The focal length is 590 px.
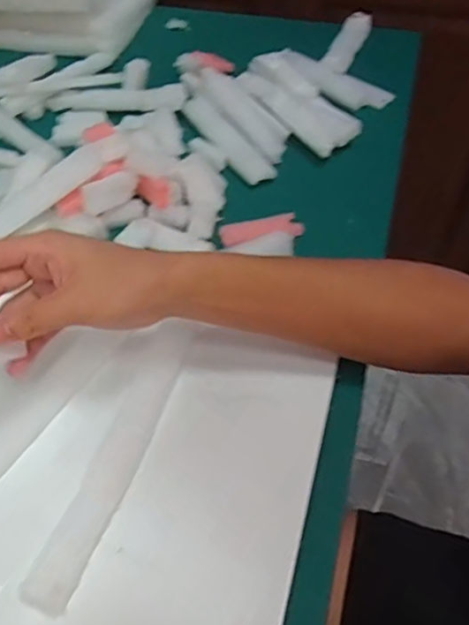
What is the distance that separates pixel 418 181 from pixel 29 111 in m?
0.702

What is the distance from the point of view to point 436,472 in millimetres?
1188

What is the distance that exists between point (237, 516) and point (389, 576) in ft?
0.677

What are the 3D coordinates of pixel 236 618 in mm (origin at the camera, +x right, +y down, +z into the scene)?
(-1, 181, 400)

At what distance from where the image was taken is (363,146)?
623 millimetres

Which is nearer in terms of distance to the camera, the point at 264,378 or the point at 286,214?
the point at 264,378

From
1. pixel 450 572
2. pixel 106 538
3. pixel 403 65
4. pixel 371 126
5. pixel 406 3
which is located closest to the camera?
pixel 106 538

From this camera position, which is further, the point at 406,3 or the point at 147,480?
the point at 406,3

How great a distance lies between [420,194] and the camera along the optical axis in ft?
3.545

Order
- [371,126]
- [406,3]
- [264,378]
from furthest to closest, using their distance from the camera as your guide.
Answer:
[406,3]
[371,126]
[264,378]

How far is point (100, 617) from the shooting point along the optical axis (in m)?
0.394

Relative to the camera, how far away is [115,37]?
28.79 inches

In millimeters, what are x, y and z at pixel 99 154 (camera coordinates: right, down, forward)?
(-135, -157, 561)

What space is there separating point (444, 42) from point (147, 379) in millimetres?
711

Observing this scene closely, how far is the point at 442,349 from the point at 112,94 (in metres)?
0.466

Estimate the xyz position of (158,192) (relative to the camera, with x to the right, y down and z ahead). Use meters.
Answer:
(-0.073, -0.115, 0.548)

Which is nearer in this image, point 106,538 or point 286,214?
point 106,538

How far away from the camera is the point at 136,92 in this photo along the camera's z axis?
65.2 cm

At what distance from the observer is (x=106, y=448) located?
0.441 metres

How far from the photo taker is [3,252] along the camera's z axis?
13.99 inches

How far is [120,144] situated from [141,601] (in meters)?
0.401

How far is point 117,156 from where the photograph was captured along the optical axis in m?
0.581

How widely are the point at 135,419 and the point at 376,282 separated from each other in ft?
0.662
